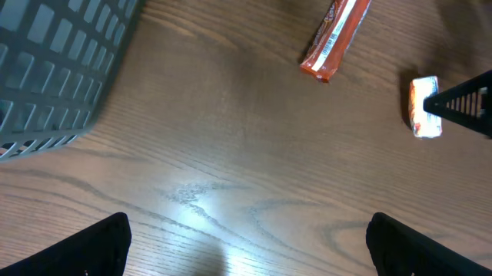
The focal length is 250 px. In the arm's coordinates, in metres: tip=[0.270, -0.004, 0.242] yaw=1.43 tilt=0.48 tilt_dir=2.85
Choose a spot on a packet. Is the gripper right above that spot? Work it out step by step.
Packet: at (346, 14)
Spot straight below the gripper: (232, 165)
Gap right in the image ≈ 0.145 m
Gap up in the image ≈ 0.200 m
Image right, in the arm's axes = (cos(yaw), sin(yaw)) = (cos(1.43), sin(1.43)) = (0.140, 0.990)
Image up, in the arm's axes = (-sin(yaw), cos(yaw)) = (-0.990, 0.140)
Move = gap right × image right + gap up × image up = 0.145 × (0.140, 0.990) + 0.200 × (-0.990, 0.140) = (-0.178, 0.172) m
Goal = tip + move = (0.270, -0.004) + (-0.178, 0.172) = (0.092, 0.168) m
Length of the move = √((-0.178)² + 0.172²) = 0.248 m
Lined up (within 0.02 m)? 0.248 ≥ 0.02, so no
